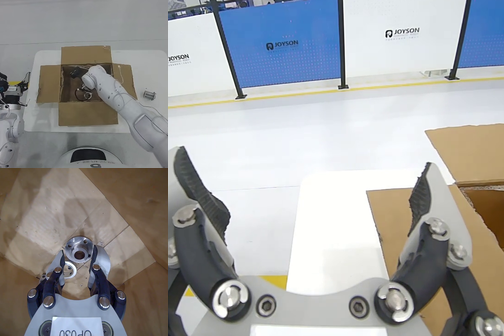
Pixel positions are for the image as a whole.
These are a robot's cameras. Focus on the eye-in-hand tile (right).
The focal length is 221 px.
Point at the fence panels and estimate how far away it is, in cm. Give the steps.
Position in the image: (401, 35)
Edge pixels: (344, 32), (460, 29)
Apparent size = √((460 - 344)² + (32 - 29)²) = 116 px
Real size ≈ 136.8 cm
Depth = focal length × real size / apparent size = 221 × 136.8 / 116 = 260.6 cm
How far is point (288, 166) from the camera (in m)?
1.732
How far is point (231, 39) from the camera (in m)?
2.652
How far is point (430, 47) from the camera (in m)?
2.629
